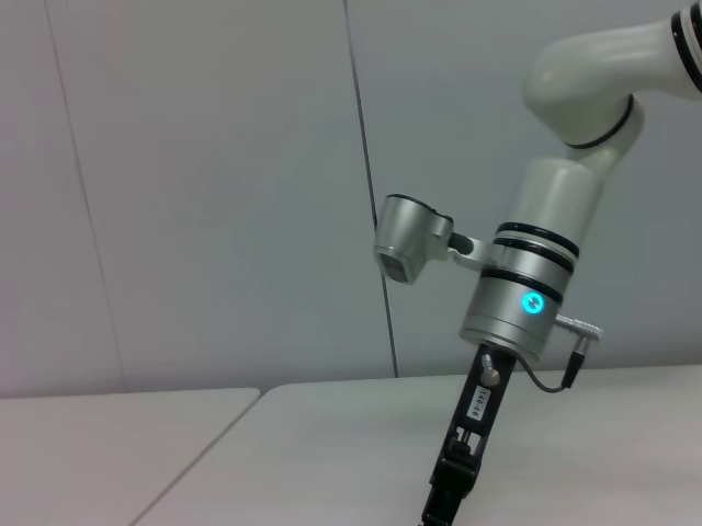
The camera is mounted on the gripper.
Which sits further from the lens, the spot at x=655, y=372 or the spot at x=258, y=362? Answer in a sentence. The spot at x=258, y=362 is the more distant one.
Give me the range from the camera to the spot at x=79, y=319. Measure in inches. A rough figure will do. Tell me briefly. Maybe 34 inches.
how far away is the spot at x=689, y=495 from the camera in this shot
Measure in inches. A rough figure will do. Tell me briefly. Roughly 18 inches.
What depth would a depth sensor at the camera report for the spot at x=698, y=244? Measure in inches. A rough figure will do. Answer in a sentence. It's roughly 27 inches from the lens.
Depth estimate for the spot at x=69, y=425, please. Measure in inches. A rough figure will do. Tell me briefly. 30 inches or so.
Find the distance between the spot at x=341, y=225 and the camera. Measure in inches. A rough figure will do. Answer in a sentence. I'd say 30 inches.
